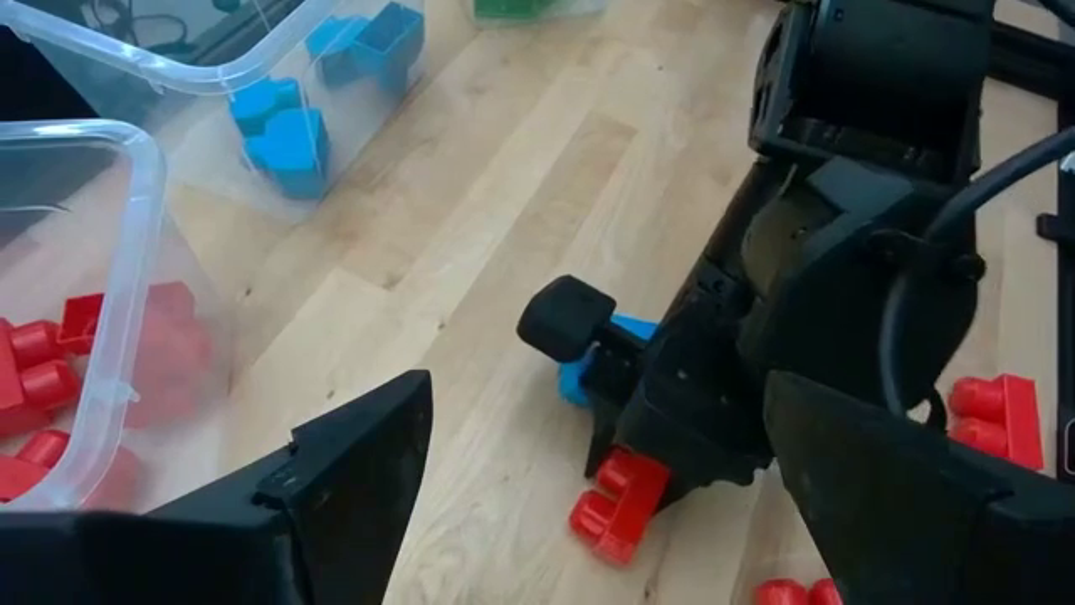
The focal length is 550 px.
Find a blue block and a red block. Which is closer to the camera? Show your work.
Blue block: pixel (289, 150), depth ≈ 37.9 cm
Red block: pixel (610, 518), depth ≈ 30.5 cm
Compare the depths: 30.5 < 37.9
Answer: red block
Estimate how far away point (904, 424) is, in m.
0.078
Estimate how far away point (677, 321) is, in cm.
25.3
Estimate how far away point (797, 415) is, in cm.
9.2
